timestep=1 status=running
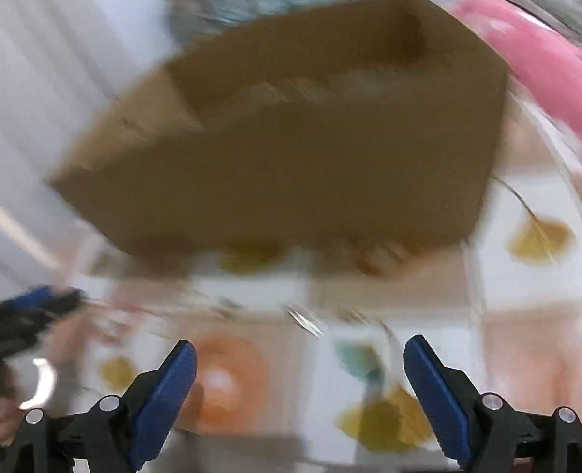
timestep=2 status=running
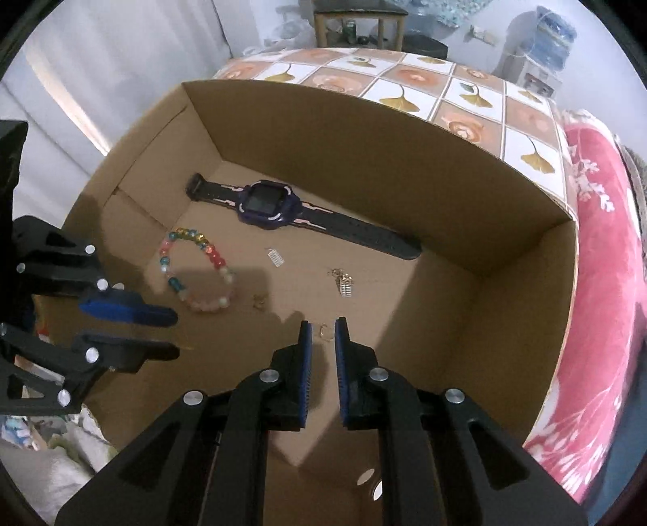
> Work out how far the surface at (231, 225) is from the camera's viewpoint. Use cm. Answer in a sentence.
The distance from the camera to the surface at (231, 225) is 21.7 centimetres.
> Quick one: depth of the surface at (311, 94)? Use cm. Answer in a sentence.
The distance between the lens and the surface at (311, 94) is 11.7 centimetres.
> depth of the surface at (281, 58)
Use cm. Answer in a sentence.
In this image, the depth of the surface at (281, 58) is roughly 33.1 centimetres.
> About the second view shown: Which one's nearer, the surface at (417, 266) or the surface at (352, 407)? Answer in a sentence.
Between the surface at (417, 266) and the surface at (352, 407), the one that comes first in depth is the surface at (352, 407).
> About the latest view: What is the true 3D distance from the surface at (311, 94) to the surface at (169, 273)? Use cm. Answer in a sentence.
Going straight from the surface at (311, 94) to the surface at (169, 273) covers 19.7 centimetres.
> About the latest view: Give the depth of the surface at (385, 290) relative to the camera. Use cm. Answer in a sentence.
The distance between the lens and the surface at (385, 290) is 18.5 centimetres.
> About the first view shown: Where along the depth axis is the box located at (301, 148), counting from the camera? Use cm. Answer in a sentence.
Along the camera's viewing axis, the box located at (301, 148) is 12.8 centimetres out.
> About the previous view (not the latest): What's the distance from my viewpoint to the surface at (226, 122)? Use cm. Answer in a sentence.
The photo places the surface at (226, 122) at a depth of 12.0 centimetres.
